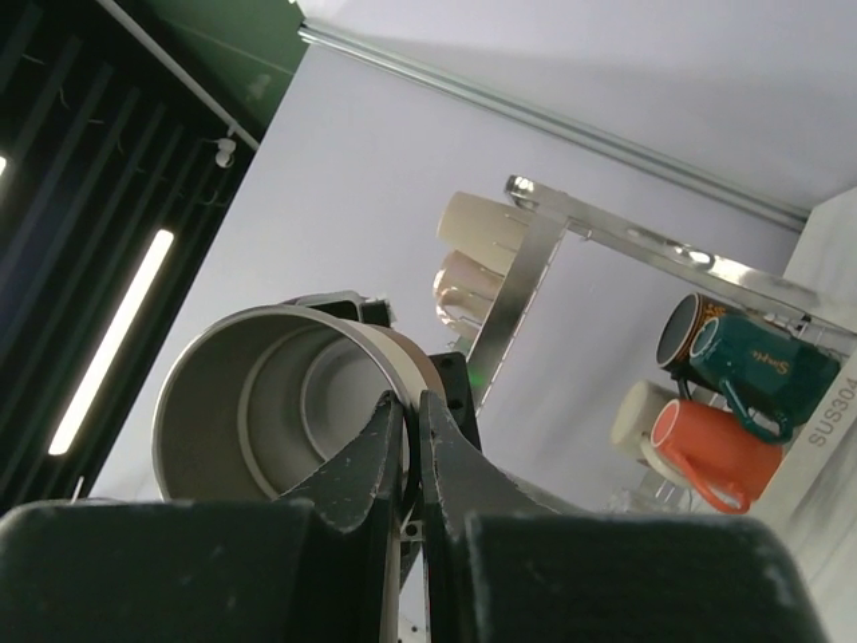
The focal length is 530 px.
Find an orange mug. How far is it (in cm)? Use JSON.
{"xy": [700, 438], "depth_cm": 51.9}
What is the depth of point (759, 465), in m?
0.504
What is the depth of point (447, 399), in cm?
26.8
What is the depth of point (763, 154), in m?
0.738
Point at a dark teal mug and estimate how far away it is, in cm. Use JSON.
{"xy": [766, 371], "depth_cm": 48.7}
